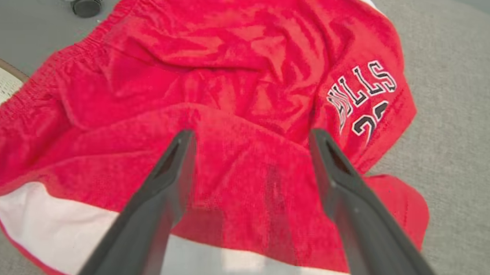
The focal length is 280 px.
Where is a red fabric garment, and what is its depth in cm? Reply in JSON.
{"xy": [239, 53], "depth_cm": 18.8}
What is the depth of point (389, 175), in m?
0.17
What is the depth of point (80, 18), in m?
0.63
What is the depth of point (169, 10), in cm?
20.7
